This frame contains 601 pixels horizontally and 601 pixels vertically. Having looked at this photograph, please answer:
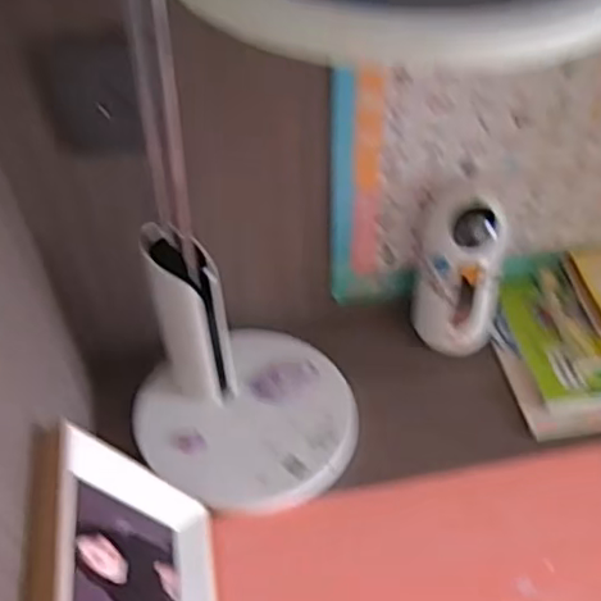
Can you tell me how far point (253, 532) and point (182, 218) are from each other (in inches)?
11.07

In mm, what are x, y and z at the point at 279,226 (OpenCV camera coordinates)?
(-18, -69, 751)

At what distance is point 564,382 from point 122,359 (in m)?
0.475

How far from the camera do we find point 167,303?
66.2 cm

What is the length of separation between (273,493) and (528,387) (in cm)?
29.4

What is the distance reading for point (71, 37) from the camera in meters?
0.608

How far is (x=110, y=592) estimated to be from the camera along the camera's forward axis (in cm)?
52.5

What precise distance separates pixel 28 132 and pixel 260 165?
195 mm

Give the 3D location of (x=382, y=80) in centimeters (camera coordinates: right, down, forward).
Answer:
(7.3, -18.4, 66.0)

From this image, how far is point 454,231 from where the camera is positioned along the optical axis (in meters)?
0.714

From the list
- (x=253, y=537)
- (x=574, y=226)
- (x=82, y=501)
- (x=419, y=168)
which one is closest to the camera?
(x=82, y=501)

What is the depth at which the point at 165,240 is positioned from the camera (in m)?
0.636

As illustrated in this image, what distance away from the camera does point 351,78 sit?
2.155 feet

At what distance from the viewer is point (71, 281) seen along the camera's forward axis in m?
0.751

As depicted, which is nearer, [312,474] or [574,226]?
[312,474]

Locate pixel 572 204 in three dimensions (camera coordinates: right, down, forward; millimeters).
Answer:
(294, -99, 786)

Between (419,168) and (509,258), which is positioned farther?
(509,258)

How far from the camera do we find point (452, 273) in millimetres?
722

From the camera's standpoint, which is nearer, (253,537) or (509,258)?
(253,537)

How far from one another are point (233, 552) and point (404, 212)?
1.236ft

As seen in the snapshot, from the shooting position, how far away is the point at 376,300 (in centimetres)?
84.2

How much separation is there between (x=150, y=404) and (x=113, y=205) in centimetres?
19.2

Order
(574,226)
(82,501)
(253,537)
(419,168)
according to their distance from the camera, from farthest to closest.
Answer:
1. (574,226)
2. (419,168)
3. (253,537)
4. (82,501)
